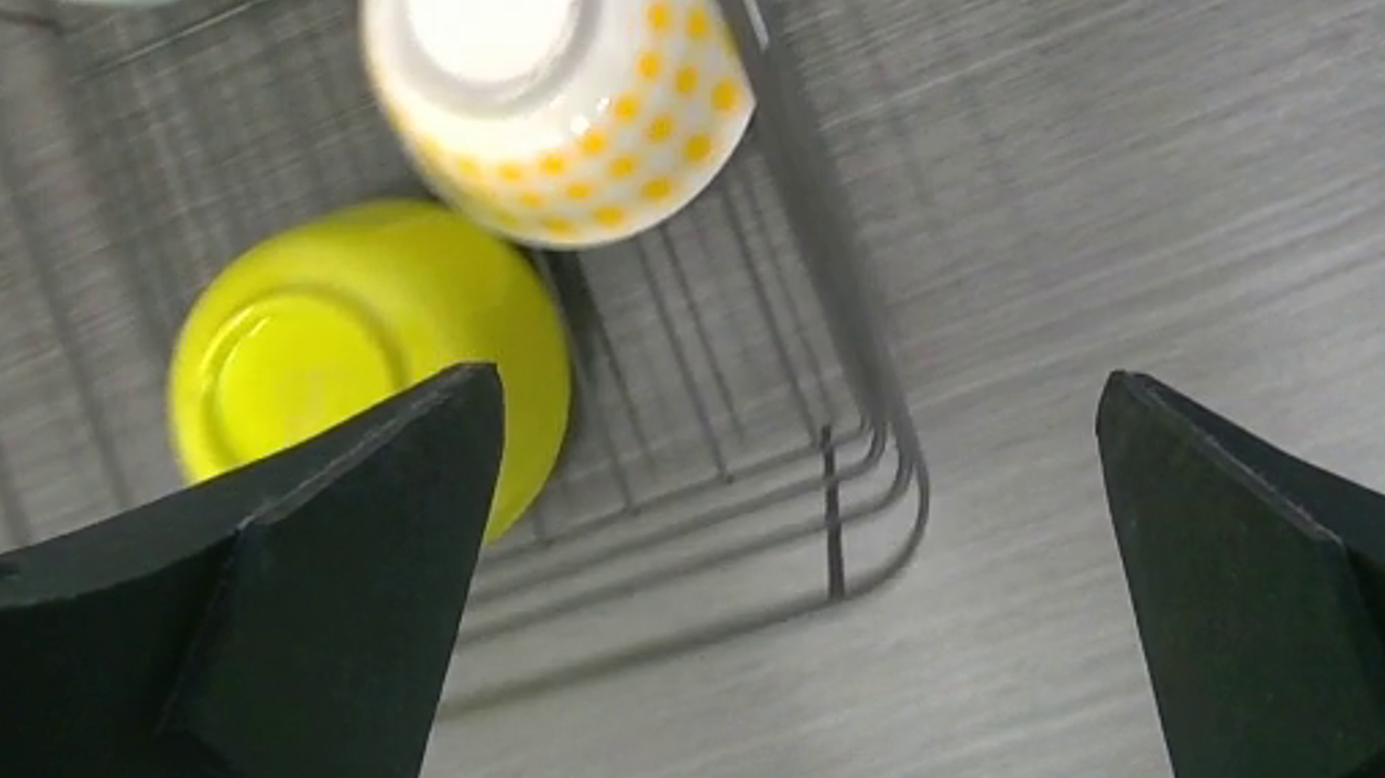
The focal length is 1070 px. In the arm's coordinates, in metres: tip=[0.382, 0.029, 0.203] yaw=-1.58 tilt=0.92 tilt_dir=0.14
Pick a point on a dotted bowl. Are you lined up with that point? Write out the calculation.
Dotted bowl: pixel (550, 55)
Where the gripper would land if lowered vertically: (909, 342)
Error right in the picture ≈ -0.082 m
Error up in the picture ≈ 0.072 m
Picture right, in the arm's axes = (cos(yaw), sin(yaw)) = (cos(-1.58), sin(-1.58)) = (-0.009, -1.000)
Picture up, in the arm's axes = (-sin(yaw), cos(yaw)) = (1.000, -0.009)
Move = error right * picture right + error up * picture up = -0.082 * (-0.009, -1.000) + 0.072 * (1.000, -0.009) = (0.073, 0.081) m
Target = tip + move = (0.382, 0.029) + (0.073, 0.081) = (0.455, 0.110) m
Distance to move = sqrt(0.073^2 + 0.081^2) = 0.109 m
Lined up (within 0.02 m)? 0.109 >= 0.02, so no
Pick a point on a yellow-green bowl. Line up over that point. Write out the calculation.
Yellow-green bowl: pixel (345, 309)
Where the gripper would land if lowered vertically: (909, 342)
Error right in the picture ≈ -0.139 m
Error up in the picture ≈ 0.009 m
Picture right, in the arm's axes = (cos(yaw), sin(yaw)) = (cos(-1.58), sin(-1.58)) = (-0.009, -1.000)
Picture up, in the arm's axes = (-sin(yaw), cos(yaw)) = (1.000, -0.009)
Move = error right * picture right + error up * picture up = -0.139 * (-0.009, -1.000) + 0.009 * (1.000, -0.009) = (0.010, 0.139) m
Target = tip + move = (0.382, 0.029) + (0.010, 0.139) = (0.392, 0.168) m
Distance to move = sqrt(0.010^2 + 0.139^2) = 0.139 m
Lined up before the move (within 0.02 m)? 0.139 >= 0.02, so no
